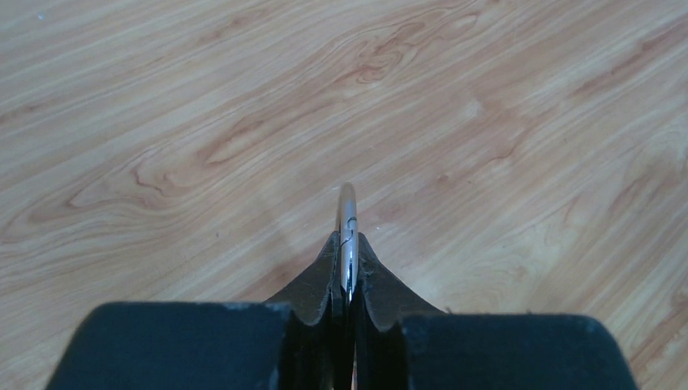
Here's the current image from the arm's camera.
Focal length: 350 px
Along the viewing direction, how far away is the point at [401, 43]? 28.4 cm
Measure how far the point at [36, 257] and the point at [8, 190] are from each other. 4.5 cm
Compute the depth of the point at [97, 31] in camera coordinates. 23.9 cm
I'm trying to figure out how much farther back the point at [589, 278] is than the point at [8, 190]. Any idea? 6.0 cm
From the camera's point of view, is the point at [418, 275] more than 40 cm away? No
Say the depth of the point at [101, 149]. 22.3 cm
